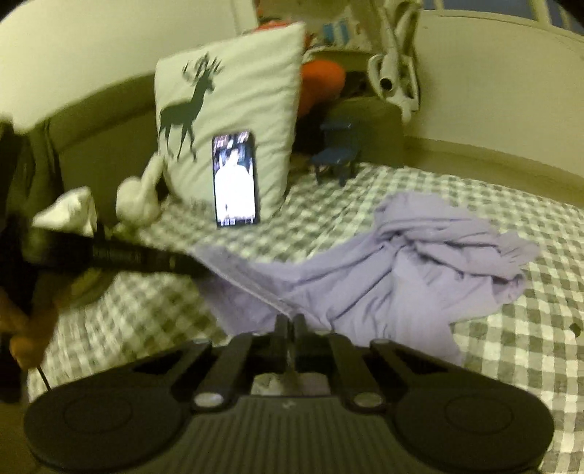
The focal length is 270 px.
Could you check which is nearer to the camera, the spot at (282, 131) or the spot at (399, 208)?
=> spot at (399, 208)
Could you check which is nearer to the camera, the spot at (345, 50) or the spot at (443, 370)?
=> spot at (443, 370)
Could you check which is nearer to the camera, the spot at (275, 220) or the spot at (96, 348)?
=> spot at (96, 348)
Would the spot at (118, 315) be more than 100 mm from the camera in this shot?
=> yep
